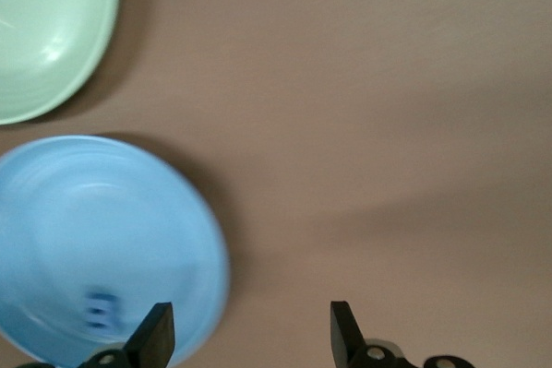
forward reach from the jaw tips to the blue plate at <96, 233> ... 0.120 m
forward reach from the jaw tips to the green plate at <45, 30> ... 0.105 m
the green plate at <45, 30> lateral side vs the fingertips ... left
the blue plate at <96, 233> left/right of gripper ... left
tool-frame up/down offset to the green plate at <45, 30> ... up by 0.157 m
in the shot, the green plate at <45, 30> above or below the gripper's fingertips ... above
